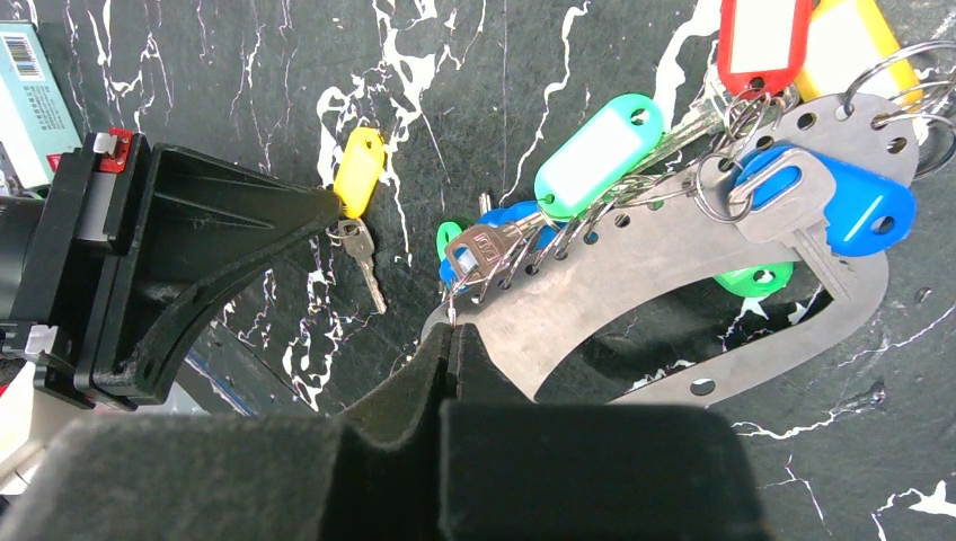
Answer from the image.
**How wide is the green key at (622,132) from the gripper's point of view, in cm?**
2.1 cm

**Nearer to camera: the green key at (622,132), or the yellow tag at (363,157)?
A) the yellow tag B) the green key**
B) the green key

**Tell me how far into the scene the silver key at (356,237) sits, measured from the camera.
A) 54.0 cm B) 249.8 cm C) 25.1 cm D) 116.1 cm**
C) 25.1 cm

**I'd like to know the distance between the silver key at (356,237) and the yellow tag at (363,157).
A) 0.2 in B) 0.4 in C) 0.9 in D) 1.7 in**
D) 1.7 in

